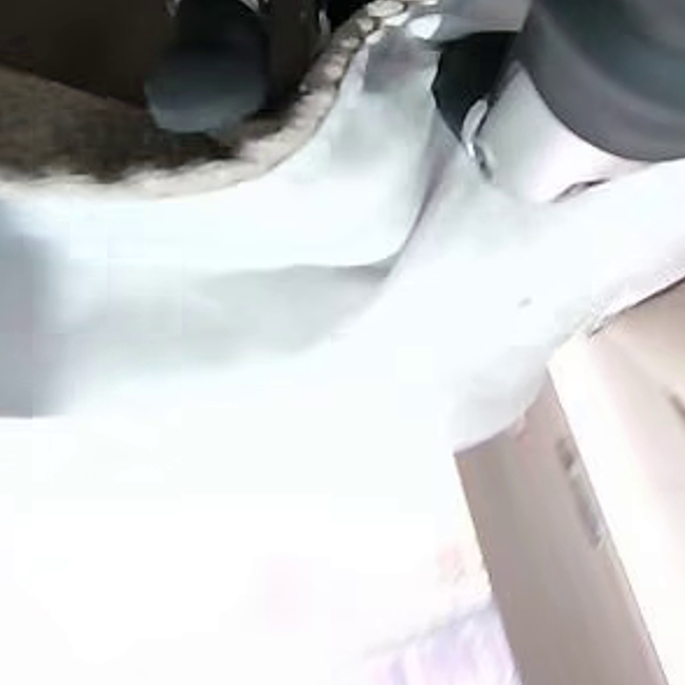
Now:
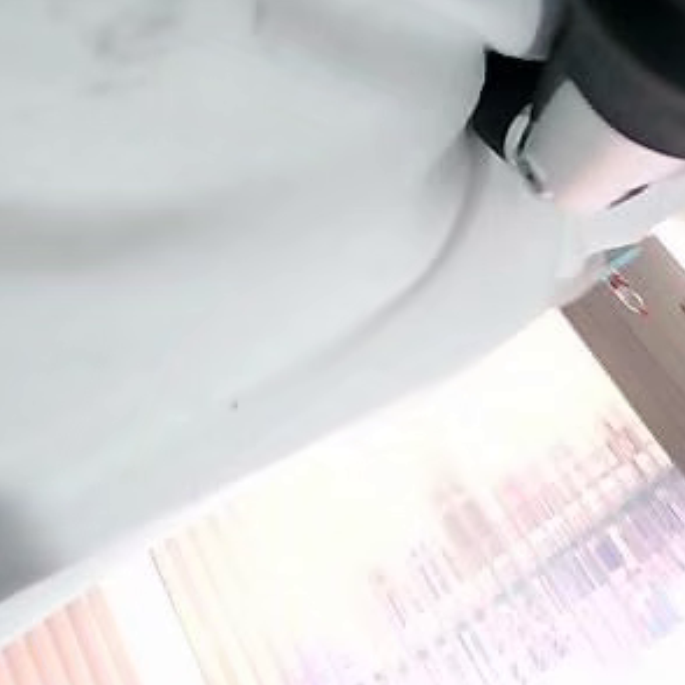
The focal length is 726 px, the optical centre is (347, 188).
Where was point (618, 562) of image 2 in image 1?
out of view
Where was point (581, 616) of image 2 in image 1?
out of view
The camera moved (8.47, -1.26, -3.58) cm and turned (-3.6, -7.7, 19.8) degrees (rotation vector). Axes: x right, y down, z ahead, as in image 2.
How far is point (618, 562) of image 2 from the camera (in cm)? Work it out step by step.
Same point in image 1: out of view, so can't triangulate
Depth ≈ 164.8 cm
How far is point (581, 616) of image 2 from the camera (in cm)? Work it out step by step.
Same point in image 1: out of view, so can't triangulate
Depth ≈ 162.3 cm
